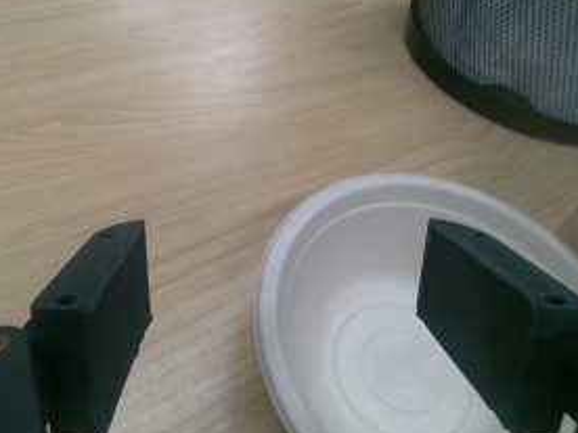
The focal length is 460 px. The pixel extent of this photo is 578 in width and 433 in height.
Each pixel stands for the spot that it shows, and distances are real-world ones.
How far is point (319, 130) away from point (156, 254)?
126 mm

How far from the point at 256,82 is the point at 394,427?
20.7 centimetres

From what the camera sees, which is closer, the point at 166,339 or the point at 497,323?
the point at 497,323

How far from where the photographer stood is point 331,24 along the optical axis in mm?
351

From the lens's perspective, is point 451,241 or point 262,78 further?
point 262,78

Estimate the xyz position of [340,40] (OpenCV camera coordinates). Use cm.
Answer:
(3.6, -12.7, 33.7)

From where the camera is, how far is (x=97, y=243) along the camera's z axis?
0.09 m

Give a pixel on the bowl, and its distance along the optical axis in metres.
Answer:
(378, 321), 0.199 metres

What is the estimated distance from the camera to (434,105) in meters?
0.31

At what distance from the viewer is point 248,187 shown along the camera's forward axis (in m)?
0.23

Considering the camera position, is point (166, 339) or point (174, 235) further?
point (174, 235)

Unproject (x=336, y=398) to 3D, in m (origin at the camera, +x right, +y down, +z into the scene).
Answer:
(0.017, 0.069, 0.175)

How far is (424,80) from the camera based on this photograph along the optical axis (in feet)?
1.08

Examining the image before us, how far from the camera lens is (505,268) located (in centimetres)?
8.6

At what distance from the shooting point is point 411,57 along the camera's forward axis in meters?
0.34

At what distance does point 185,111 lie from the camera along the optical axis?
0.838ft

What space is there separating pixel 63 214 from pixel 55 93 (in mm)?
87

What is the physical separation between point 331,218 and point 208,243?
0.202ft
